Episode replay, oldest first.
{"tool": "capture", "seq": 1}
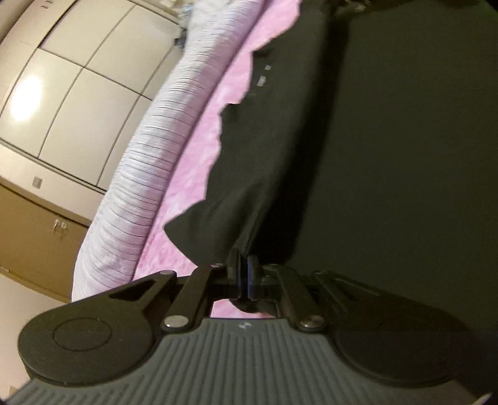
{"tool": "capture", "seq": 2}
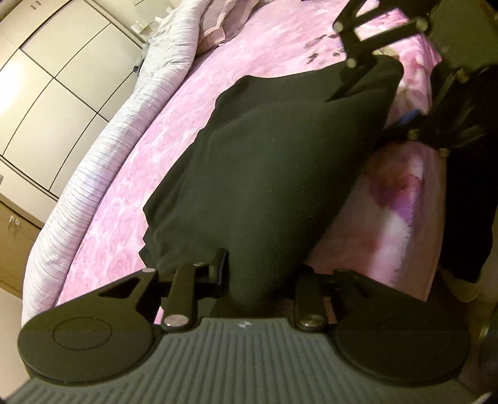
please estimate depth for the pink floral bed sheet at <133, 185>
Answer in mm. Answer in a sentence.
The depth is 515 millimeters.
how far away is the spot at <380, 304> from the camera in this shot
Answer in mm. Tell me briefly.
Estimated at 58 millimeters.
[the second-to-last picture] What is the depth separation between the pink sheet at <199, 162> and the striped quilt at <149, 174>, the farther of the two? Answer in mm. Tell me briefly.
81 millimeters.
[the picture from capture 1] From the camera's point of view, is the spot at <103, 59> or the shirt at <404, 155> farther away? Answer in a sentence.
That's the spot at <103, 59>.
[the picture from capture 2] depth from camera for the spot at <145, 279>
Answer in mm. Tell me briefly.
Depth: 85 millimeters.
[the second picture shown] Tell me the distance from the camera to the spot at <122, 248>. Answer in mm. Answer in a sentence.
Its depth is about 376 millimeters.
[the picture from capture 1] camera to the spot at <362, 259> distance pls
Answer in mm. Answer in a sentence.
The spot at <362, 259> sits about 140 millimeters away.
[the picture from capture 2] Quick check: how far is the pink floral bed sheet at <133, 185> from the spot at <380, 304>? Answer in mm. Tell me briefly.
~556 millimeters
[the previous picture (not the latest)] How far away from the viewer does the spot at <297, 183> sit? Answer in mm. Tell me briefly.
Depth: 197 millimeters.
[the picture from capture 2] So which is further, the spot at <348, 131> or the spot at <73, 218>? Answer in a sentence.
I think the spot at <73, 218>.
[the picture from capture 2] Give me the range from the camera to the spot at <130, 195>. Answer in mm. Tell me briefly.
Roughly 496 millimeters from the viewpoint.
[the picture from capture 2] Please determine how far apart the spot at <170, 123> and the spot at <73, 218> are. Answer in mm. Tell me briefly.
About 466 millimeters apart.
